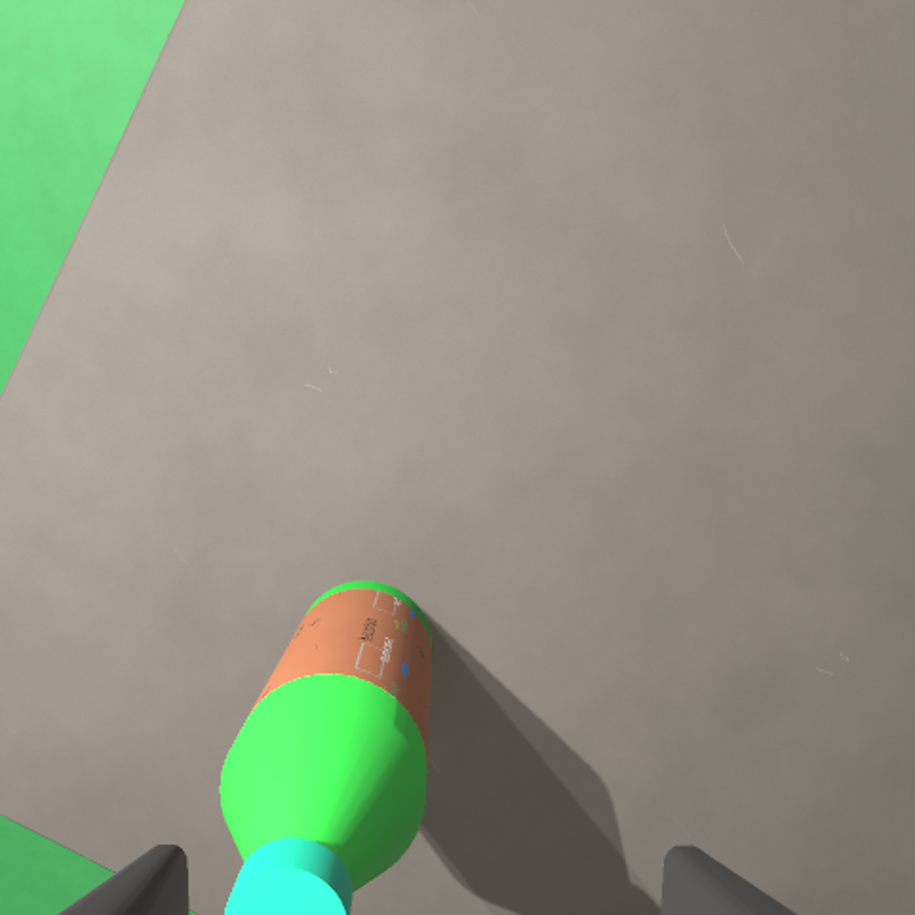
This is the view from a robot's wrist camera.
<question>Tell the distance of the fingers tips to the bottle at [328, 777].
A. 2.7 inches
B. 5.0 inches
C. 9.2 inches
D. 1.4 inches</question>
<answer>B. 5.0 inches</answer>
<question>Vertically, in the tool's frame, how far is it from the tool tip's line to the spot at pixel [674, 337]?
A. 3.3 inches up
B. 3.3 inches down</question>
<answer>A. 3.3 inches up</answer>
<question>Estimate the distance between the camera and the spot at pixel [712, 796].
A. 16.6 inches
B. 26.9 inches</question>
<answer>A. 16.6 inches</answer>
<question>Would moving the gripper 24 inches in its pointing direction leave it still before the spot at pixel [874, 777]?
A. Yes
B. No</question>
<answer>B. No</answer>
